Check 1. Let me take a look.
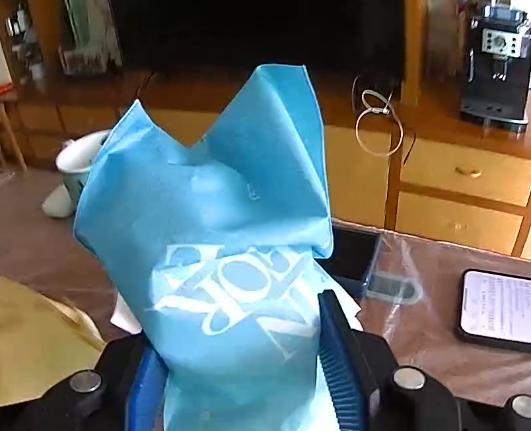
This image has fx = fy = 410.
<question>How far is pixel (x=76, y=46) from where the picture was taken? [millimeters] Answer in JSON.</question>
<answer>{"answer_mm": 2035}</answer>
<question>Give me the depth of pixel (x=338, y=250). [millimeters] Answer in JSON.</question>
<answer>{"answer_mm": 331}</answer>
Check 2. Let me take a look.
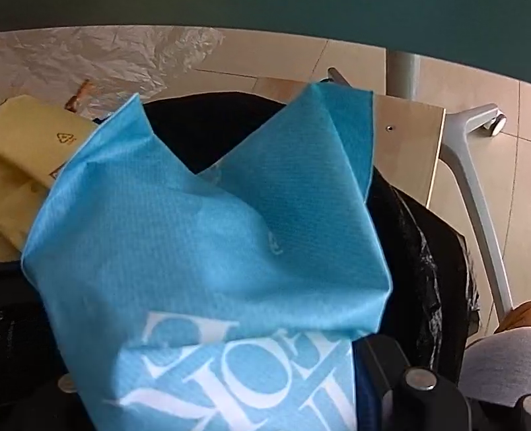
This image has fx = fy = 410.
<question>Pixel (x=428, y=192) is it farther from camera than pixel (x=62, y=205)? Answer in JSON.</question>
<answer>{"answer": true}</answer>
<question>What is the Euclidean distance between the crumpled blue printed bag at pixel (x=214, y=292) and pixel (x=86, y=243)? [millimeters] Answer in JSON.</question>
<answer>{"answer_mm": 26}</answer>
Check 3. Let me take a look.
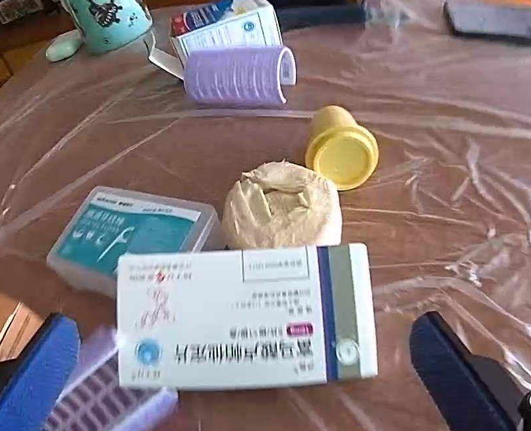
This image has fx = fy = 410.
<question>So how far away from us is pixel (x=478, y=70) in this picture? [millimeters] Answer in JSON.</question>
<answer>{"answer_mm": 256}</answer>
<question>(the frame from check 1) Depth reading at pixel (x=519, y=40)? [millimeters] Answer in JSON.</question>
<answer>{"answer_mm": 919}</answer>
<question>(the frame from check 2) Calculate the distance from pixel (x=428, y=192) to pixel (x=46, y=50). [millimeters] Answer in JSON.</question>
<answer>{"answer_mm": 480}</answer>
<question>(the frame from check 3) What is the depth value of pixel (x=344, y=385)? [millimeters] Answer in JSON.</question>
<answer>{"answer_mm": 148}</answer>
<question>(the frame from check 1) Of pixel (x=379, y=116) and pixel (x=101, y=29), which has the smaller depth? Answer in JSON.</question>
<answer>{"answer": "pixel (x=379, y=116)"}</answer>
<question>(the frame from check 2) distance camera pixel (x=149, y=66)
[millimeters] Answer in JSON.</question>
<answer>{"answer_mm": 556}</answer>
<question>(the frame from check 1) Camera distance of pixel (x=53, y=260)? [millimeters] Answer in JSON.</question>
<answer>{"answer_mm": 378}</answer>
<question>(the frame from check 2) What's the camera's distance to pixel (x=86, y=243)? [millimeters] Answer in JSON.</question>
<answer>{"answer_mm": 70}</answer>
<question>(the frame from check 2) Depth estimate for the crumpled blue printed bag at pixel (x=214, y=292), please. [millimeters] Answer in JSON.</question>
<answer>{"answer_mm": 66}</answer>
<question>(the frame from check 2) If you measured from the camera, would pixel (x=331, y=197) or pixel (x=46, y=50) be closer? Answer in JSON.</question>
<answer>{"answer": "pixel (x=331, y=197)"}</answer>
